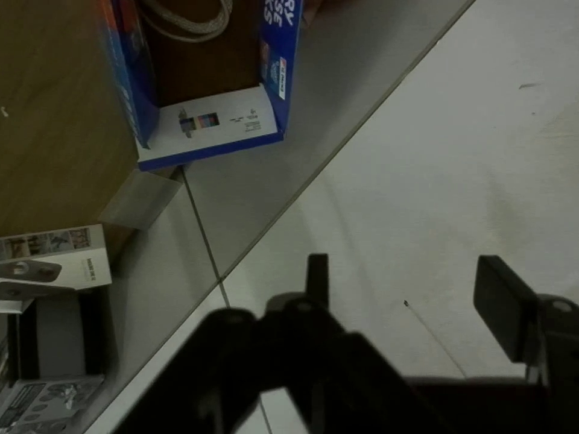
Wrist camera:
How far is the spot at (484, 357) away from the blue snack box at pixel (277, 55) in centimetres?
about 35.7 cm
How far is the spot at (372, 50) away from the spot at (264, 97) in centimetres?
about 15.1 cm
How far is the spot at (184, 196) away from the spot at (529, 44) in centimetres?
about 60.6 cm
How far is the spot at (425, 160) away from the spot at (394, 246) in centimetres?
about 9.7 cm
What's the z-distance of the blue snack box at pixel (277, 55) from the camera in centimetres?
about 46.7 cm
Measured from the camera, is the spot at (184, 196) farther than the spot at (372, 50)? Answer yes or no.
yes
